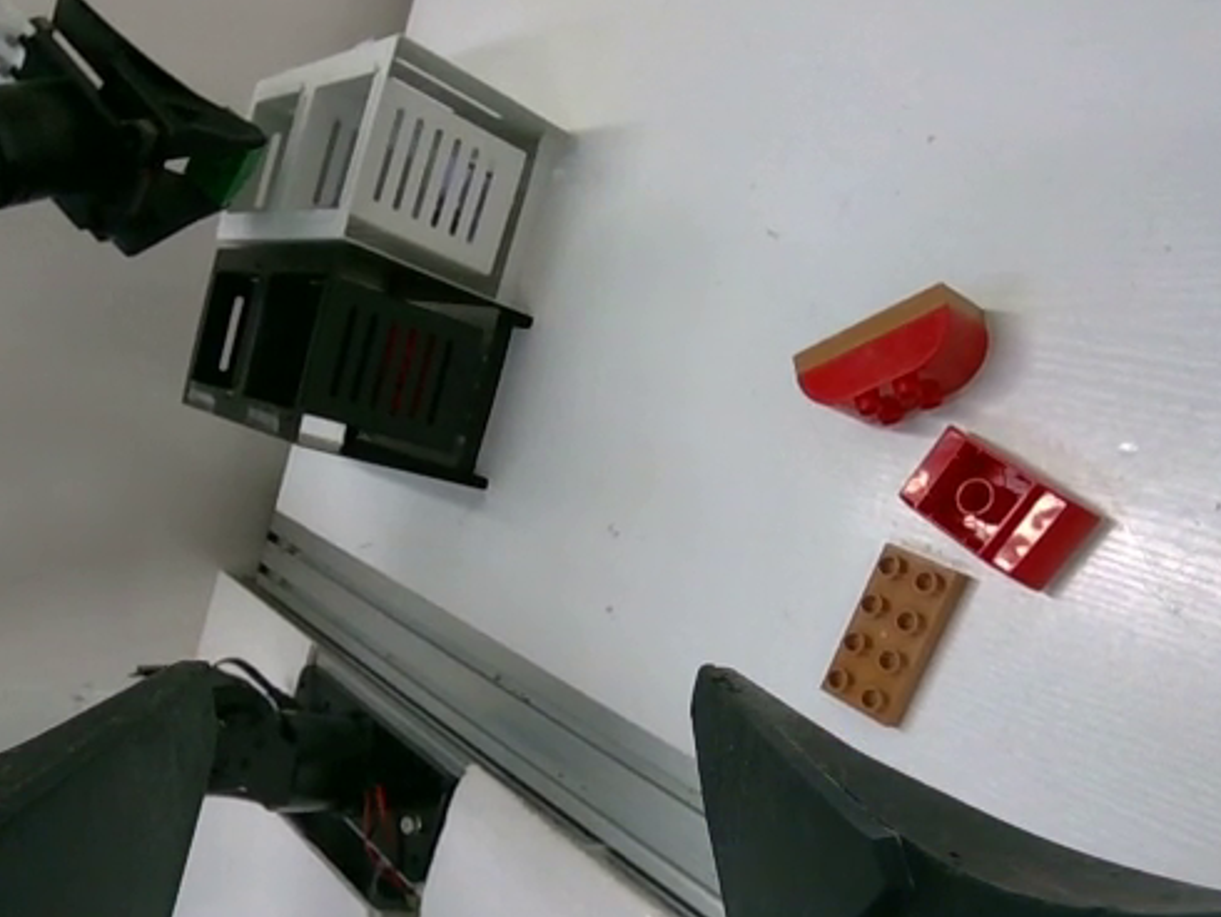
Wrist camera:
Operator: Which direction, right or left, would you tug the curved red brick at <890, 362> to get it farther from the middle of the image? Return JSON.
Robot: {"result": "right"}
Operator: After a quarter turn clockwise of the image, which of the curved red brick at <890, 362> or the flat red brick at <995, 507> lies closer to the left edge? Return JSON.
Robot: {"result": "the flat red brick"}
